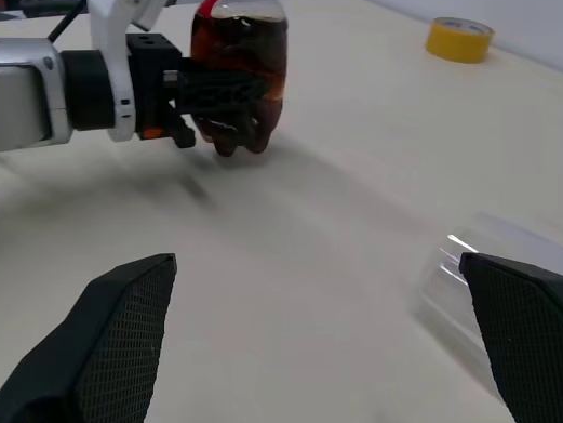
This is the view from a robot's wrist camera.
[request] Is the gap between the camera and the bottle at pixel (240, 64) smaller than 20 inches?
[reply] yes
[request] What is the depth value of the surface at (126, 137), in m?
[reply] approximately 0.278 metres
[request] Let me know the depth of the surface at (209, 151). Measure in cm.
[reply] approximately 35.8 centimetres
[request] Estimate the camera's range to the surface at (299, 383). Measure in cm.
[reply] approximately 20.3 centimetres
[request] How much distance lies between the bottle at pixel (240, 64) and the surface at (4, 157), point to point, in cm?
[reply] approximately 19.7 centimetres
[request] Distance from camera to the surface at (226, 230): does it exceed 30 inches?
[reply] no
